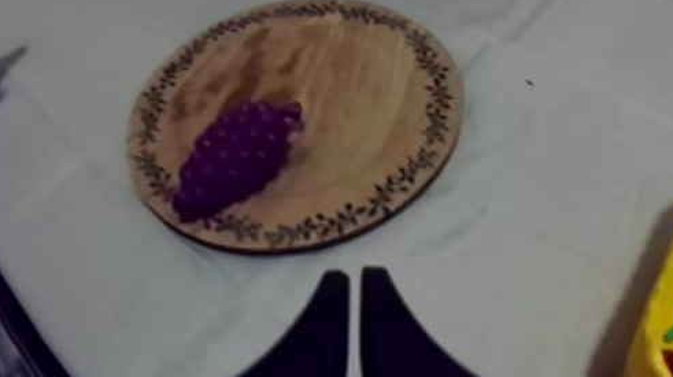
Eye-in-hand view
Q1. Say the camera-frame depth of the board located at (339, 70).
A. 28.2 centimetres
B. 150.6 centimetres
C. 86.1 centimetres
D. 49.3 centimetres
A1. D.

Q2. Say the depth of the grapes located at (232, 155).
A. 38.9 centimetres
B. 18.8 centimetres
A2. A.

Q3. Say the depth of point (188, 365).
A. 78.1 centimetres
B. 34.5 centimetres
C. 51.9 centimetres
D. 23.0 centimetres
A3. B.

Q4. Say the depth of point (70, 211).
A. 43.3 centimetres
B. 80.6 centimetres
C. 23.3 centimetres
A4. A.

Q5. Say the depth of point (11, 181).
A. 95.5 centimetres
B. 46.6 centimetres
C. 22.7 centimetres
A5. B.

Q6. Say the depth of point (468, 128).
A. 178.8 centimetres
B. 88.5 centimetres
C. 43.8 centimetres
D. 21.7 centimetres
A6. C.

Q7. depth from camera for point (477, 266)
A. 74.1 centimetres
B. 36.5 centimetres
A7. B.

